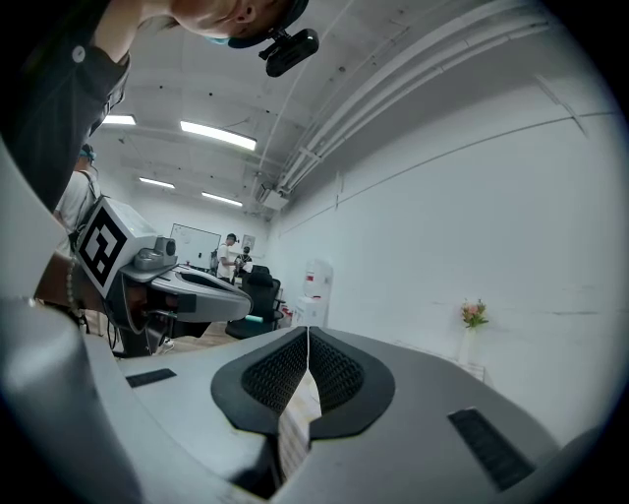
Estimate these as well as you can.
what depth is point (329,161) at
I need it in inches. 96.0 in.
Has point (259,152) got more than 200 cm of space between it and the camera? Yes.
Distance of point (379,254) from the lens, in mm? 1235 mm.
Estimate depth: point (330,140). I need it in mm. 1521 mm.
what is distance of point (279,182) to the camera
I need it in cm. 289.9 cm.
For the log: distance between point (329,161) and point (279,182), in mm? 1112 mm.
